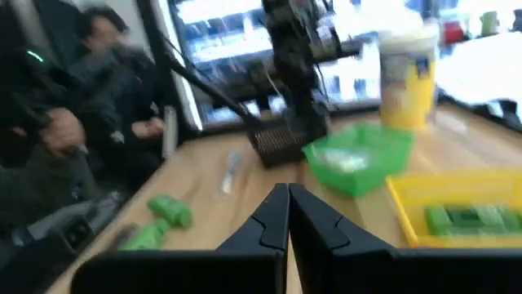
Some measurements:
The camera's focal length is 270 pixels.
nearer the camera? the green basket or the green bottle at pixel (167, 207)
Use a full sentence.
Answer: In the depth comparison of the green basket and the green bottle at pixel (167, 207), the closer one is the green bottle.
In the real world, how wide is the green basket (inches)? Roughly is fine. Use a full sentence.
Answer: The real width of the green basket is roughly 7 inches.
